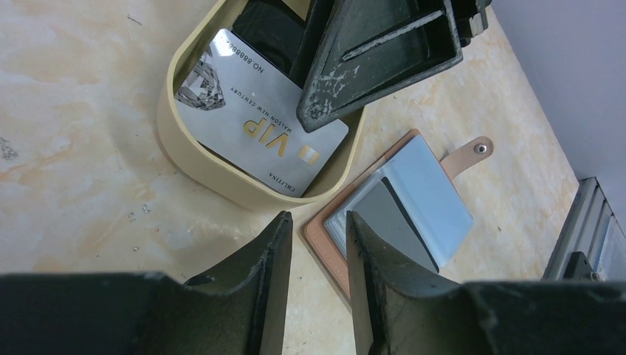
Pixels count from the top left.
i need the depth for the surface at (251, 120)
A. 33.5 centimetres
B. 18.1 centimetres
B.
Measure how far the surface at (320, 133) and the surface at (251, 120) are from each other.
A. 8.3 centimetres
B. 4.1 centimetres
B.
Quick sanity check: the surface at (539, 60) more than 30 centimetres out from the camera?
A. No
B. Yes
B.
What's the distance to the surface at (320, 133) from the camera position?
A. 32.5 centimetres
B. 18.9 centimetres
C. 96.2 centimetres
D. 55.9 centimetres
B.
